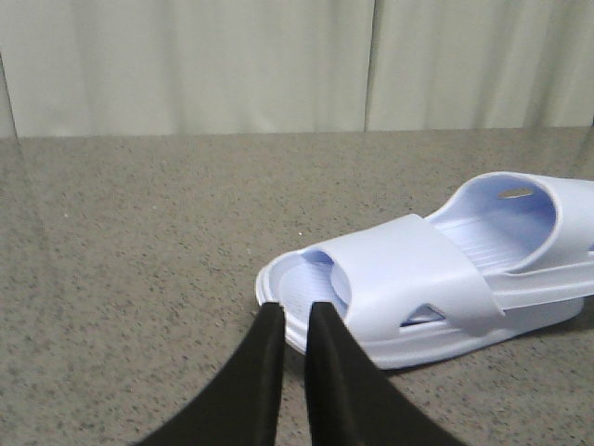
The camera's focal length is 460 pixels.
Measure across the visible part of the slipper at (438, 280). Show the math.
Actual size ≈ 9.1 cm
Opposite edges: (417, 216), (463, 353)
Size in pixels = √((463 − 417)² + (353 − 216)²) = 145 px
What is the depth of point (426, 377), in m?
0.27
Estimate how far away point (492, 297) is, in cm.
26.2
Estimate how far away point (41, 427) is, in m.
0.23
